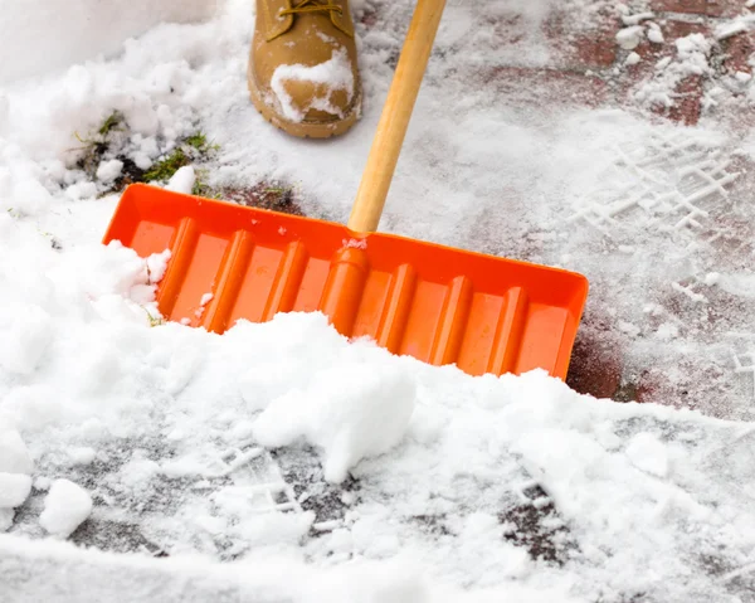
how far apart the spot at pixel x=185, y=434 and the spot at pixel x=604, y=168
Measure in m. 0.588 m
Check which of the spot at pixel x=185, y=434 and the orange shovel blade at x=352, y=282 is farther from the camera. the orange shovel blade at x=352, y=282
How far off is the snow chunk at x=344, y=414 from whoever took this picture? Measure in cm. 97.0 cm
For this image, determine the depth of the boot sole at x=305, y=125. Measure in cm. 132.1 cm
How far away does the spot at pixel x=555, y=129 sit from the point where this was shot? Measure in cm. 136.6 cm
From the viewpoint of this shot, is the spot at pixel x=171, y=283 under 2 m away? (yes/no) yes
